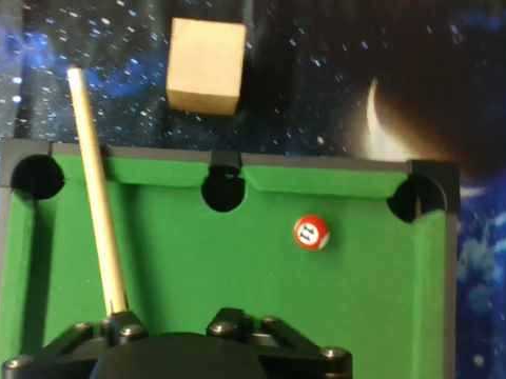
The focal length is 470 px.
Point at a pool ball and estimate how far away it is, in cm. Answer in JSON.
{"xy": [312, 232], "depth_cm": 34.3}
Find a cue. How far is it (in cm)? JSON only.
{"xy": [99, 200], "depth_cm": 34.5}
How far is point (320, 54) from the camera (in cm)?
43.4
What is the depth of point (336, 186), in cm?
35.4
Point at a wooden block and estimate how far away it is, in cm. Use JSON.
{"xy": [207, 42], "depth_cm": 37.7}
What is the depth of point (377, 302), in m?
0.361
